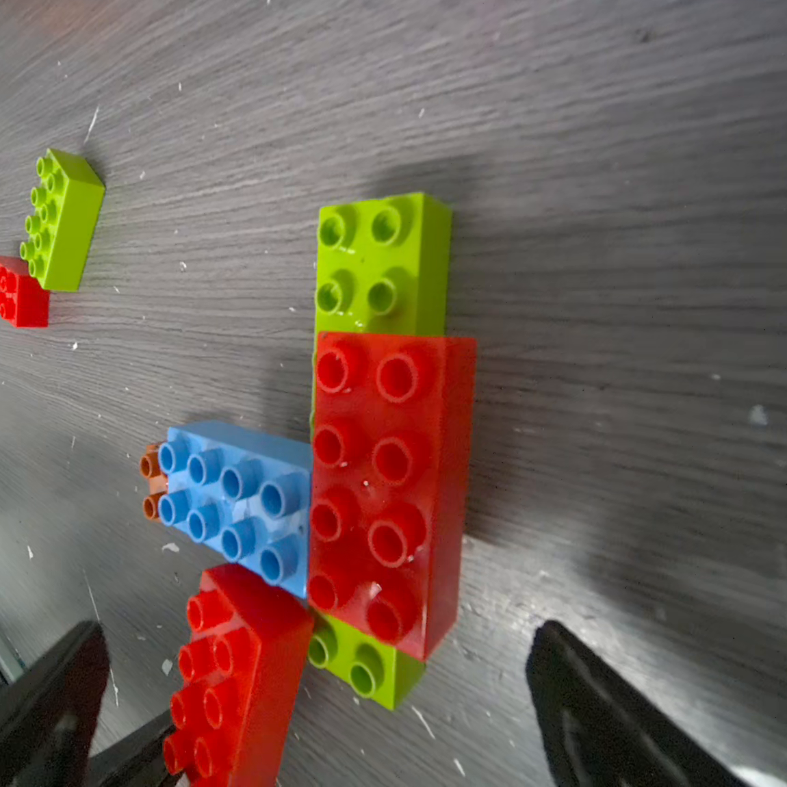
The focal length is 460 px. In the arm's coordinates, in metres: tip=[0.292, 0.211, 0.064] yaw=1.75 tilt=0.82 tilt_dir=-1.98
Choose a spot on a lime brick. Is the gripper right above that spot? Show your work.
Lime brick: pixel (382, 265)
Going straight down, the gripper lands at: (354, 624)
Error right in the image ≈ -0.005 m (measured parallel to the ground, though from here the point appears right of the landing spot)
Error up in the image ≈ 0.076 m
Image right, in the arm's axes = (cos(yaw), sin(yaw)) = (cos(1.75), sin(1.75)) = (-0.178, 0.984)
Image up, in the arm's axes = (-sin(yaw), cos(yaw)) = (-0.984, -0.178)
Move = error right × image right + error up × image up = -0.005 × (-0.178, 0.984) + 0.076 × (-0.984, -0.178) = (-0.074, -0.018) m
Goal = tip + move = (0.292, 0.211) + (-0.074, -0.018) = (0.218, 0.193) m
Length of the move = √((-0.074)² + (-0.018)²) = 0.076 m
Lined up (within 0.02 m)? 0.076 ≥ 0.02, so no
